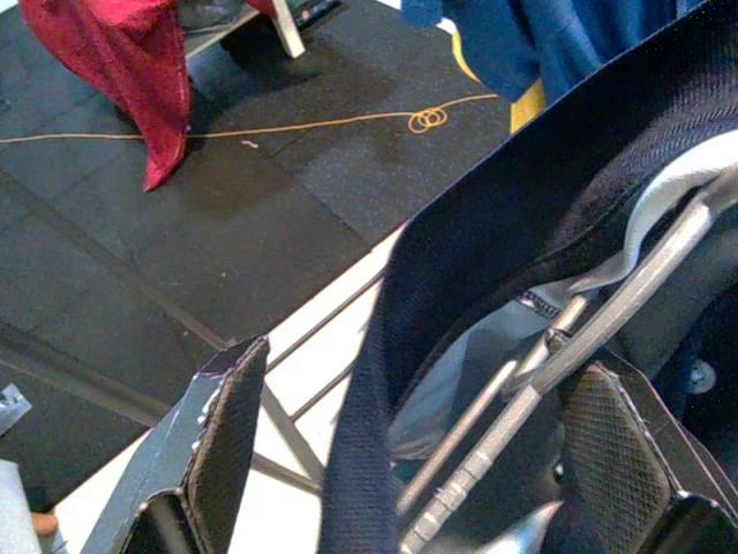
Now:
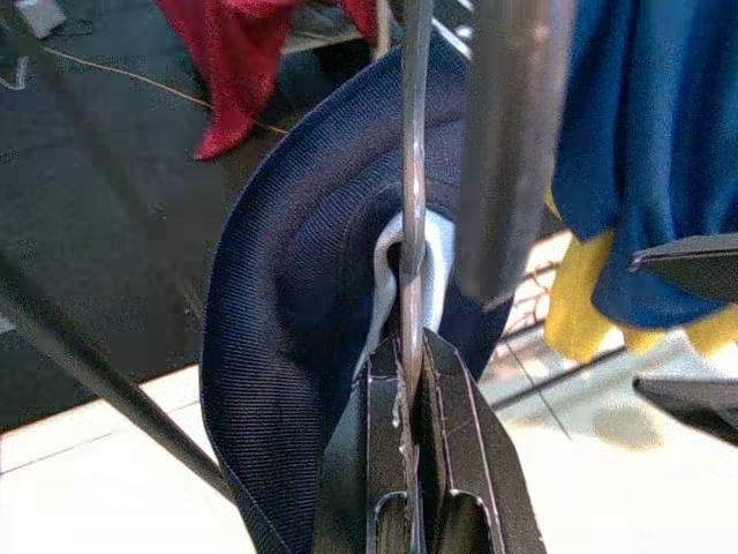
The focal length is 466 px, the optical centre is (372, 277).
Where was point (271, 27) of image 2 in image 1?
[165, 34]
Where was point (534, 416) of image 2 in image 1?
hidden
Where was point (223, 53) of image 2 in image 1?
[126, 74]
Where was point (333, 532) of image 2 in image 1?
on the gripper
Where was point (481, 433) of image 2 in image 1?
on the gripper
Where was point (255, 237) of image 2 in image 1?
moved
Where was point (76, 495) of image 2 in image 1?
hidden
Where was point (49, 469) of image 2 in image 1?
hidden
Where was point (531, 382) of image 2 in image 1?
hidden
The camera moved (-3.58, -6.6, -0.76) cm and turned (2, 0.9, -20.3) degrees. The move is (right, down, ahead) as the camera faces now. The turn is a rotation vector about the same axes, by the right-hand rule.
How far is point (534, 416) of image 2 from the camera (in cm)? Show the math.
Same point in image 1: hidden, so can't triangulate
Depth by eye ~ 86.5 cm
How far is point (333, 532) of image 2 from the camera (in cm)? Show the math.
Same point in image 1: it moves with the camera, so can't triangulate
Depth by eye ~ 6.5 cm
